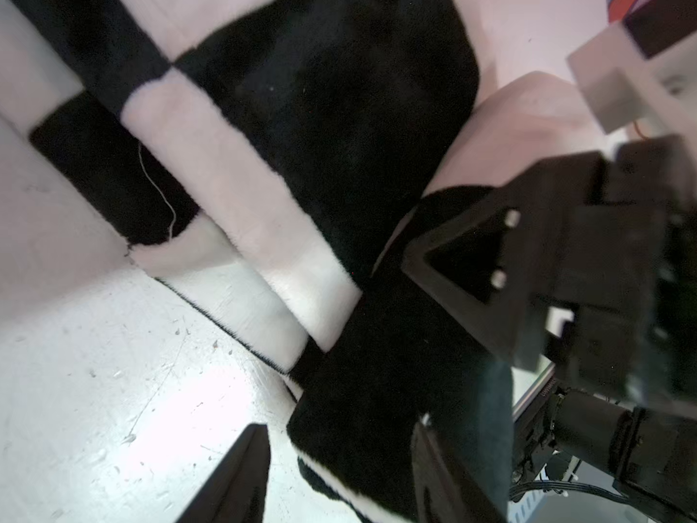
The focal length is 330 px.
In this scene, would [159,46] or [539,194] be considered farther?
[159,46]

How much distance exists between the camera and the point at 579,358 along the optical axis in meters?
0.09

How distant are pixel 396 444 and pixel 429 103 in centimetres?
18.7

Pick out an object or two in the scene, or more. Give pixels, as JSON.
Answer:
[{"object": "cloth", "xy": [376, 426]}]

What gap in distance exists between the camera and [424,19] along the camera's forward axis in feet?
0.69

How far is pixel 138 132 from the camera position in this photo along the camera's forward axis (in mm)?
131

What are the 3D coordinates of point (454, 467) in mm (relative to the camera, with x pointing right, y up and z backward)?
(24, -44, -76)

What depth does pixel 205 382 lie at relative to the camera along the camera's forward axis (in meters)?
0.17

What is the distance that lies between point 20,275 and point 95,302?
0.091 feet

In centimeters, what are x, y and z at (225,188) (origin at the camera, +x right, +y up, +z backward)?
(-5.5, 3.0, -14.3)

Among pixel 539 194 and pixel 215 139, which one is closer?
pixel 539 194

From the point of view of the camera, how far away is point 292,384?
7.25 inches

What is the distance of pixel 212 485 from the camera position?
2.75 inches

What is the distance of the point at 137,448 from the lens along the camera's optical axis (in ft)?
0.52

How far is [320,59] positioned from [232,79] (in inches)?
1.96

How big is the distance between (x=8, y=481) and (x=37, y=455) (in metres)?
0.01

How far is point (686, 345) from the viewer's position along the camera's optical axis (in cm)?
9.0

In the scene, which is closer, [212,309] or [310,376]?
[212,309]
